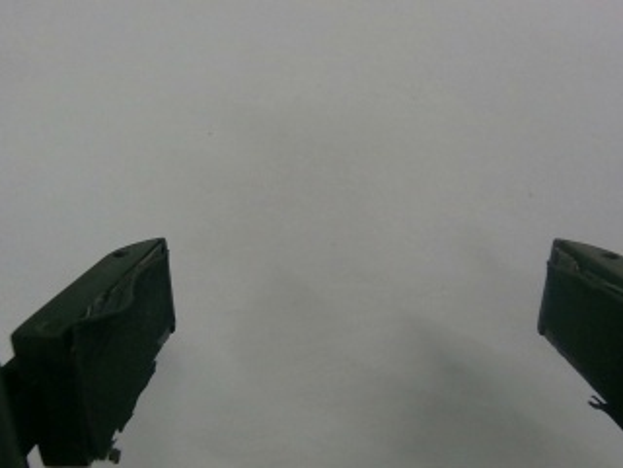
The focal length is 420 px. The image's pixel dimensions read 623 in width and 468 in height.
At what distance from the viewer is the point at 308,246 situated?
135mm

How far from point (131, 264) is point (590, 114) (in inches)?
7.24

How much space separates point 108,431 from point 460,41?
0.20 m

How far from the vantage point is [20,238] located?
0.13 metres

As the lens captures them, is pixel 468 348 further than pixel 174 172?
No

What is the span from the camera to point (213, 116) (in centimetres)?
15.8

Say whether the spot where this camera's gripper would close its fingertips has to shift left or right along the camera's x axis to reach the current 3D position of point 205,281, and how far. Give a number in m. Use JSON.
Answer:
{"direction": "left", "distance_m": 0.043}

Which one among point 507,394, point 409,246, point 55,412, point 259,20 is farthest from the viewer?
point 259,20

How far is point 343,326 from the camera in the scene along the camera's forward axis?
0.12m

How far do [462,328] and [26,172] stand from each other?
0.15 metres

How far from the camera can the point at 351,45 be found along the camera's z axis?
0.18 meters

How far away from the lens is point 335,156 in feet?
0.50

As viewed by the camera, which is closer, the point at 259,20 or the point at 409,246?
the point at 409,246

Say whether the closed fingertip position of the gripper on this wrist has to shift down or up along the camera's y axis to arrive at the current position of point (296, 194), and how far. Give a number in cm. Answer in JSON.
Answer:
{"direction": "up", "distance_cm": 2.0}

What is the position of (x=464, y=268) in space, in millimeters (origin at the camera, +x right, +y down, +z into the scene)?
(49, 11, 135)

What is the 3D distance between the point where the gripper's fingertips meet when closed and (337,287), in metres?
0.02

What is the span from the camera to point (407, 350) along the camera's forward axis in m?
0.12

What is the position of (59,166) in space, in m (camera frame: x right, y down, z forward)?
(-0.086, -0.023, 0.144)

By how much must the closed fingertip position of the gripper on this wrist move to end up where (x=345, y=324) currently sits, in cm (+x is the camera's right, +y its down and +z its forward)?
(-0.1, 2.0, 1.2)

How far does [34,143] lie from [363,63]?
128 millimetres

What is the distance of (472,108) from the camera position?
0.553 ft

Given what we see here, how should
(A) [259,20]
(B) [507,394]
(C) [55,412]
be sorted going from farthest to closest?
(A) [259,20] → (B) [507,394] → (C) [55,412]

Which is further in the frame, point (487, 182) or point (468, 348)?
point (487, 182)

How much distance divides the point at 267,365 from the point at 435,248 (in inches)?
2.54

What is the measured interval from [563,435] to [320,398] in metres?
0.07

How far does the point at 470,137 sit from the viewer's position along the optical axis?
0.528 feet

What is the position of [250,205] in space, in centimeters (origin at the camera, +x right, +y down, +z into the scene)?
(-2.0, -0.9, 14.1)
